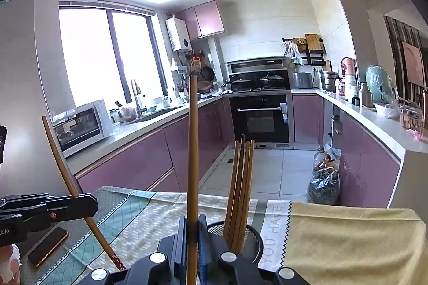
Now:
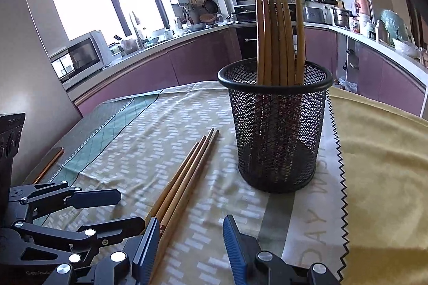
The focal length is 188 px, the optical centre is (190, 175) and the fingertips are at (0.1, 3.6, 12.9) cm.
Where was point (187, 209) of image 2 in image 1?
out of view
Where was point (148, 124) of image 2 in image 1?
[141, 233]
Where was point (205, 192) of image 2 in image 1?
out of view
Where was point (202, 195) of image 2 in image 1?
out of view
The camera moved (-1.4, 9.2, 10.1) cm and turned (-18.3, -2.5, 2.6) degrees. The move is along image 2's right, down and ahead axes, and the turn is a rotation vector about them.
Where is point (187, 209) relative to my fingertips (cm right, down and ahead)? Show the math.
Match in image 1: out of view, so can't triangulate
Estimated depth ≈ 16.9 cm
Right of the camera = (x - centre x) · depth / focal length = (187 - 190) · 16.9 / 188 = -0.3 cm
Down from the camera = (y - centre y) · depth / focal length = (209 - 175) · 16.9 / 188 = 3.1 cm
Offset = (right, down, depth) - fingertips = (-0.3, 3.1, 16.9) - (0.1, 3.6, 12.9) = (-0.4, -0.5, 4.0) cm
Would the fingertips close on that exact spot? no
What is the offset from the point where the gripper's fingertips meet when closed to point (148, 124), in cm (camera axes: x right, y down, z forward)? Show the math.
Match in image 1: (141, 233)
Lens distortion: too large to triangulate
Estimated depth ≈ 31.4 cm
Right of the camera ≈ -7.2 cm
Down from the camera ≈ -9.0 cm
Offset = (right, down, depth) - fingertips = (-7.2, -9.0, 31.4) - (0.1, 3.6, 12.9) = (-7.3, -12.6, 18.5) cm
Would the fingertips close on that exact spot? no
